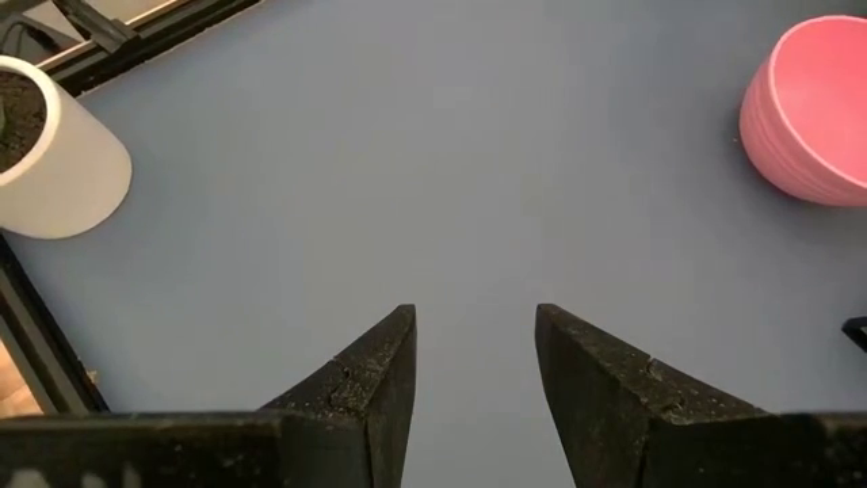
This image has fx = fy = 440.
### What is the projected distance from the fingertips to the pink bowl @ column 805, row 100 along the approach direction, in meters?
0.303 m.

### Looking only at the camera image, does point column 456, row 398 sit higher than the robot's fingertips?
No.

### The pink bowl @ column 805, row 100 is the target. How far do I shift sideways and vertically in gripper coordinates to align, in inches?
Right by 12.1 in / up by 1.8 in.

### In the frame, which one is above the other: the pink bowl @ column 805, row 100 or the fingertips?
The pink bowl @ column 805, row 100.

